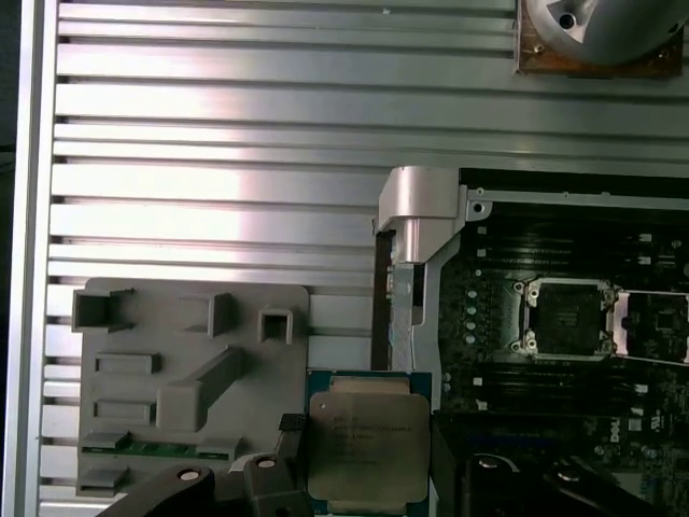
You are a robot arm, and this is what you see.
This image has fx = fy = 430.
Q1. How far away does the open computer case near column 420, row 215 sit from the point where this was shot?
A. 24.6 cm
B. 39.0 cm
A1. A

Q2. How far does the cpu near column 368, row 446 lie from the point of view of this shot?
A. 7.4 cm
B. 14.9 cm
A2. B

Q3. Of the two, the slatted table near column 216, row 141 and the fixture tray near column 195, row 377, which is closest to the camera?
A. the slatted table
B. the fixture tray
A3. B

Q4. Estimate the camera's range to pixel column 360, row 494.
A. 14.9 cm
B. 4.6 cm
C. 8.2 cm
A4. A

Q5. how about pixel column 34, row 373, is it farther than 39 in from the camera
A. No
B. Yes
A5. A

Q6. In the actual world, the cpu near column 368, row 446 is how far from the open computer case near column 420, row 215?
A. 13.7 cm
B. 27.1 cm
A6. A

